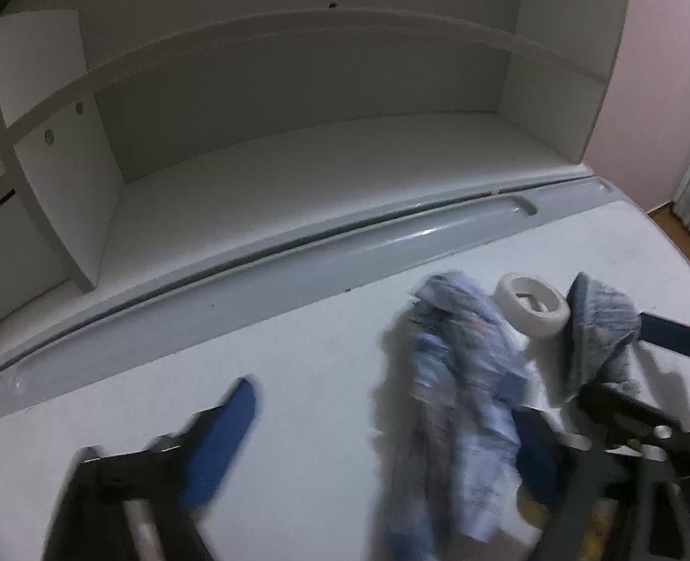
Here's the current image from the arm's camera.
Operator: How far from the camera would you say the spot at pixel <609, 245> is? Tell me briefly.
Robot: Roughly 0.172 meters from the viewpoint.
Operator: the depth at the white tabletop at <317, 352>? Tell me briefly.
Robot: Depth: 0.127 meters.
Operator: Which is the more faraway one, the spot at pixel <184, 68> or the crumpled paper at <447, 372>? Tell me briefly.
Robot: My answer is the spot at pixel <184, 68>.
